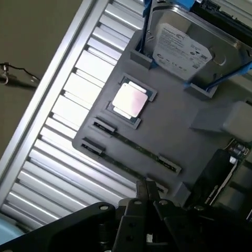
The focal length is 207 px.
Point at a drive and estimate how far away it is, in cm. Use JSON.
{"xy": [183, 48], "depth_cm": 21.5}
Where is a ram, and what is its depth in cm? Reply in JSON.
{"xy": [135, 147], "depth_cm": 31.5}
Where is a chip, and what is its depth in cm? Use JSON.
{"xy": [130, 100], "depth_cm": 30.0}
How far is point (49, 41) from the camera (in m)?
1.168
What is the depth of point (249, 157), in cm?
32.1
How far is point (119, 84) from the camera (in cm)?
31.2
